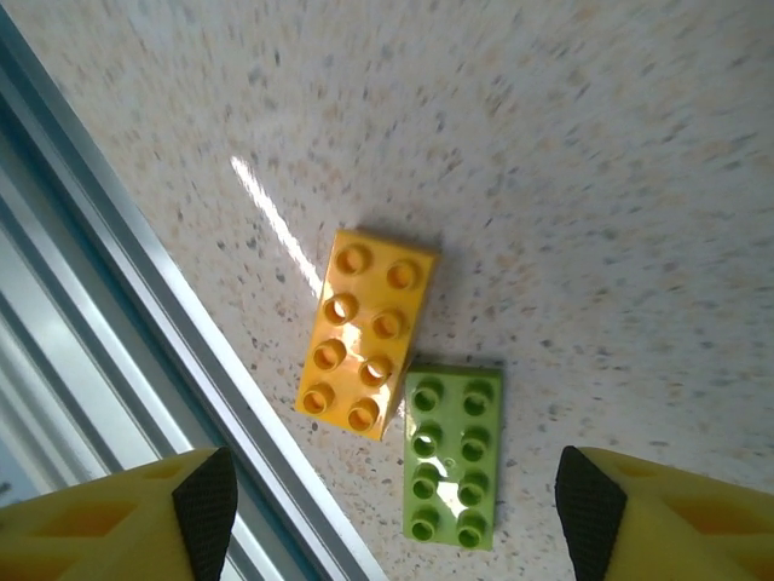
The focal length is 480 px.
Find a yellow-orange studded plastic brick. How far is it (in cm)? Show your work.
Position in the image: (375, 287)
Opposite edges: (337, 425), (387, 241)
Apparent size = sqrt((387 - 337)^2 + (425 - 241)^2) = 191 px
Actual size: about 6.3 cm
Depth = focal length * actual size / apparent size = 480 * 6.3 / 191 = 15.8 cm
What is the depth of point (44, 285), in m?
0.202
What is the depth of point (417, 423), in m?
0.160
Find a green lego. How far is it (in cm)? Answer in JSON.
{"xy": [452, 402], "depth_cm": 15.7}
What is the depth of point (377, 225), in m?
0.162
